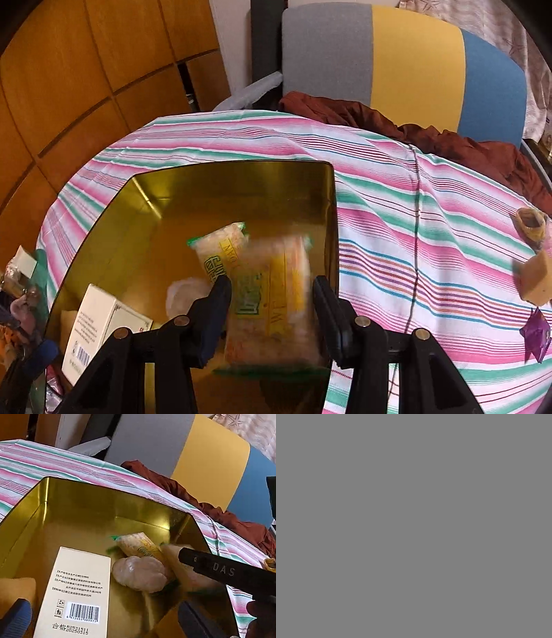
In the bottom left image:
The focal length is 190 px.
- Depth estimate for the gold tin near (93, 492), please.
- around 30.9cm
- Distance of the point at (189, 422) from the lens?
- around 88.9cm
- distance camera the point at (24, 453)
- around 44.9cm
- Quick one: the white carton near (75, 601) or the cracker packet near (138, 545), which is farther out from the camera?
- the cracker packet
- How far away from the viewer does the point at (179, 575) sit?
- around 21.2cm
